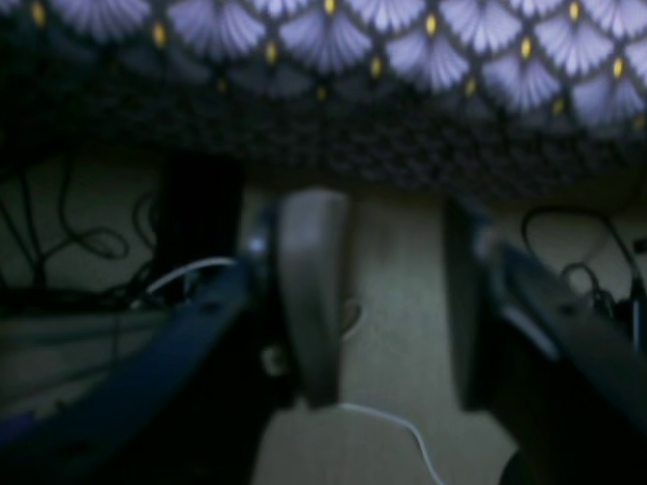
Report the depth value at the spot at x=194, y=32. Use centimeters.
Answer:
19.1 cm from the camera.
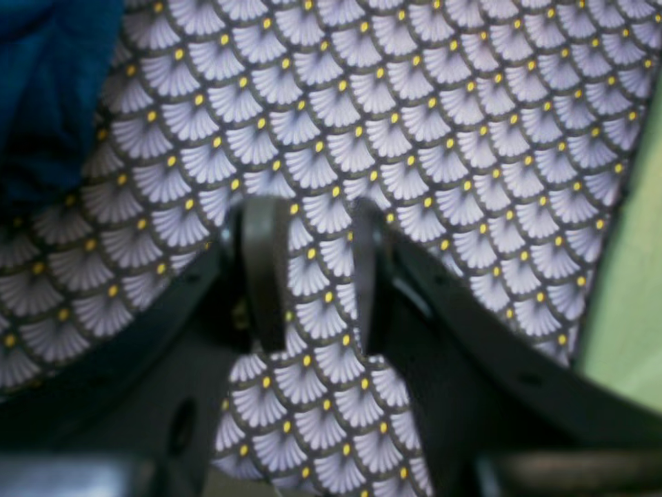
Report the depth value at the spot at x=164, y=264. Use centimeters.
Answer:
21.0 cm from the camera.
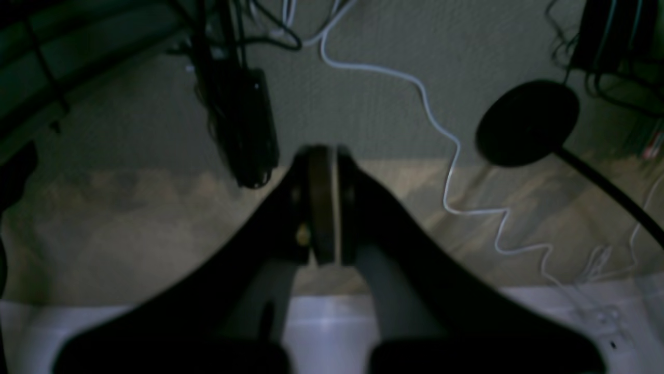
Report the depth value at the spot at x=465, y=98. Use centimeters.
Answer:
66.4 cm from the camera.
